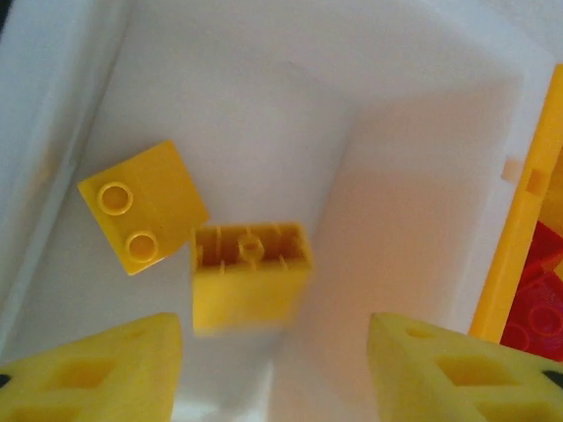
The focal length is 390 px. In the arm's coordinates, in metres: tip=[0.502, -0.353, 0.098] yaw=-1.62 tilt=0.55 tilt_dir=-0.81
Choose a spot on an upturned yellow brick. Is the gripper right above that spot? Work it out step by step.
Upturned yellow brick: at (251, 274)
Going straight down, the gripper lands at: (236, 294)
Offset right in the picture ≈ 0.004 m
Offset up in the picture ≈ 0.006 m
Picture right, in the arm's axes = (cos(yaw), sin(yaw)) = (cos(-1.62), sin(-1.62)) = (-0.049, -0.999)
Picture up, in the arm's axes = (-sin(yaw), cos(yaw)) = (0.999, -0.049)
Move = offset right * picture right + offset up * picture up = 0.004 * (-0.049, -0.999) + 0.006 * (0.999, -0.049) = (0.006, -0.004) m
New position = tip + move = (0.502, -0.353) + (0.006, -0.004) = (0.508, -0.357) m
Distance to move = sqrt(0.006^2 + (-0.004)^2) = 0.007 m
Lined up (within 0.02 m)? 0.007 < 0.02, so yes
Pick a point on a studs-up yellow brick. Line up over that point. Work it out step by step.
Studs-up yellow brick: at (142, 206)
Going straight down, the gripper lands at: (236, 294)
Offset right in the picture ≈ -0.025 m
Offset up in the picture ≈ 0.027 m
Picture right, in the arm's axes = (cos(yaw), sin(yaw)) = (cos(-1.62), sin(-1.62)) = (-0.049, -0.999)
Picture up, in the arm's axes = (-sin(yaw), cos(yaw)) = (0.999, -0.049)
Move = offset right * picture right + offset up * picture up = -0.025 * (-0.049, -0.999) + 0.027 * (0.999, -0.049) = (0.028, 0.024) m
New position = tip + move = (0.502, -0.353) + (0.028, 0.024) = (0.530, -0.329) m
Distance to move = sqrt(0.028^2 + 0.024^2) = 0.037 m
Lined up before the move (within 0.02 m)? 0.037 >= 0.02, so no
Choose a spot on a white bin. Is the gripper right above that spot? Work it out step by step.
White bin: at (424, 147)
Going straight down, the gripper lands at: (236, 294)
Offset right in the picture ≈ 0.061 m
Offset up in the picture ≈ 0.045 m
Picture right, in the arm's axes = (cos(yaw), sin(yaw)) = (cos(-1.62), sin(-1.62)) = (-0.049, -0.999)
Picture up, in the arm's axes = (-sin(yaw), cos(yaw)) = (0.999, -0.049)
Move = offset right * picture right + offset up * picture up = 0.061 * (-0.049, -0.999) + 0.045 * (0.999, -0.049) = (0.042, -0.063) m
New position = tip + move = (0.502, -0.353) + (0.042, -0.063) = (0.544, -0.416) m
Distance to move = sqrt(0.042^2 + (-0.063)^2) = 0.076 m
Lined up (within 0.02 m)? 0.076 >= 0.02, so no
